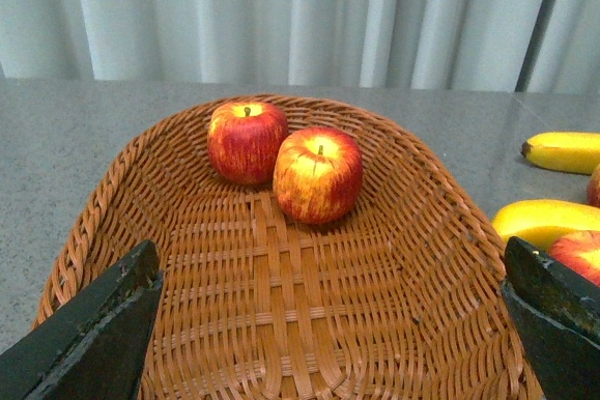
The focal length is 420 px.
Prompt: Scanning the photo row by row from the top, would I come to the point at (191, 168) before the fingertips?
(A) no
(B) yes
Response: B

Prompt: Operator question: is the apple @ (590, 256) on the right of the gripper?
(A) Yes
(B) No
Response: A

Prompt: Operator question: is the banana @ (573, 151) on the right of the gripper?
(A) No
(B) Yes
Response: B

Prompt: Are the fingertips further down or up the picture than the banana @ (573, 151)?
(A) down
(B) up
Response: A

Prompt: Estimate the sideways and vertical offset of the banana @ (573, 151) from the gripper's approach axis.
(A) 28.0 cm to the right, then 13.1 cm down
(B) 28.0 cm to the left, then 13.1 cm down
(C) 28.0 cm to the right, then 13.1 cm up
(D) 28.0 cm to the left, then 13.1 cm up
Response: A

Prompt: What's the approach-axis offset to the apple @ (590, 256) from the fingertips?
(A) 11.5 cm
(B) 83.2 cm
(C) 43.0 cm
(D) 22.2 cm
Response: A

